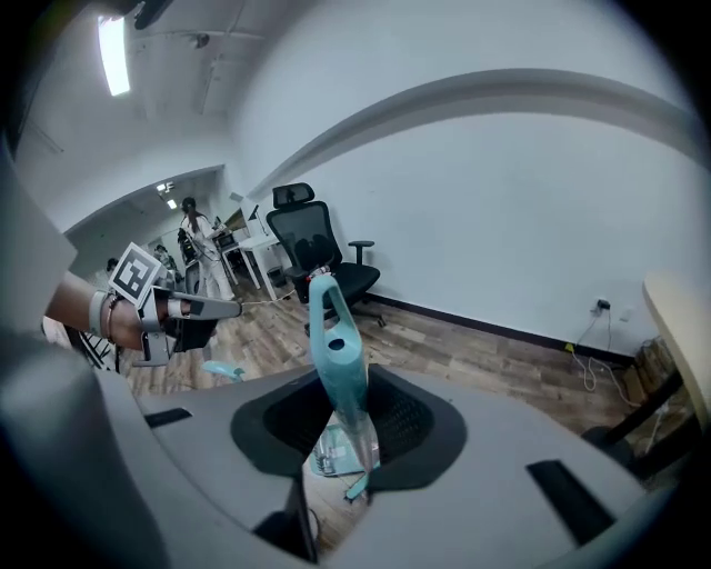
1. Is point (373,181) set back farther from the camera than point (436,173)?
Yes
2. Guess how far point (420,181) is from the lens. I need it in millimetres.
887 mm
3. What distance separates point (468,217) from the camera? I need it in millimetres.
809 mm
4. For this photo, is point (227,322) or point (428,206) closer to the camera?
Point (428,206)
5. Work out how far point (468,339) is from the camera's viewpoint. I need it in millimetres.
1006 mm
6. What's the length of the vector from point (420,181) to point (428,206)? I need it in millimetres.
157 mm
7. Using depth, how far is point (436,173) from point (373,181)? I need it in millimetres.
438 mm
